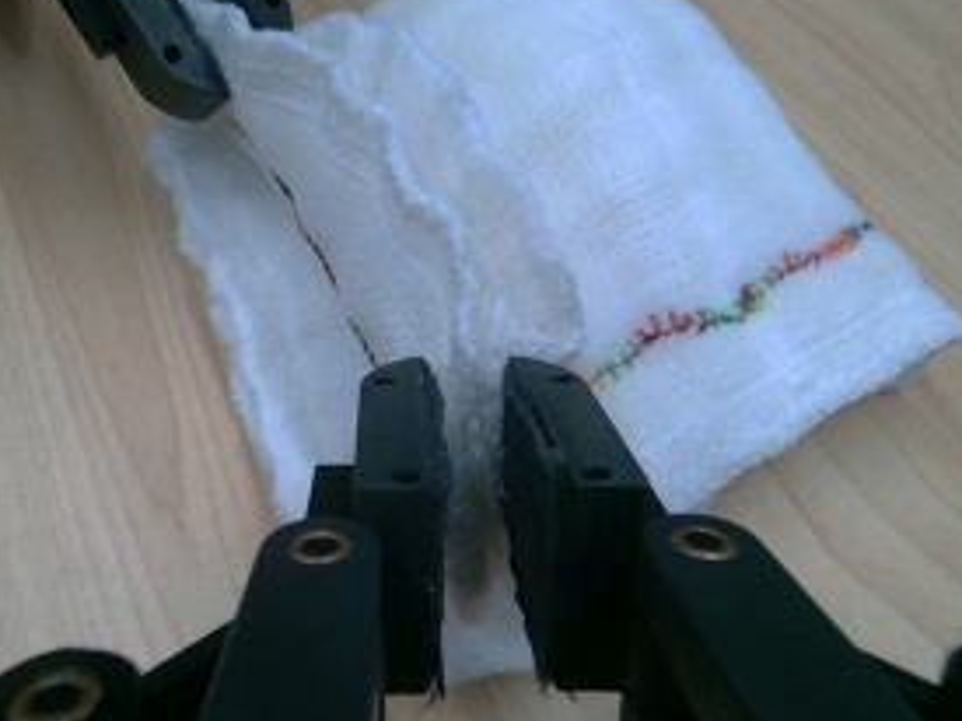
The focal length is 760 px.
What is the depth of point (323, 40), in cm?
12.8
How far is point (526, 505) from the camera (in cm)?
8.2
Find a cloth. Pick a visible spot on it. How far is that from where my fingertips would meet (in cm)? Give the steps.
Where the fingertips would meet: at (464, 411), depth ≈ 11.2 cm
Cloth: at (501, 176), depth ≈ 10.9 cm
Ahead = object depth − fingertip depth = 10.9 − 11.2 = -0.3 cm
Right of the fingertips ≈ 0.5 cm
Down from the fingertips ≈ -3.4 cm
Straight-line distance = √(ahead² + right² + down²) = √((-0.3)² + 0.5² + (-3.4)²) = 3.4 cm
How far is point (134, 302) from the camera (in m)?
0.164
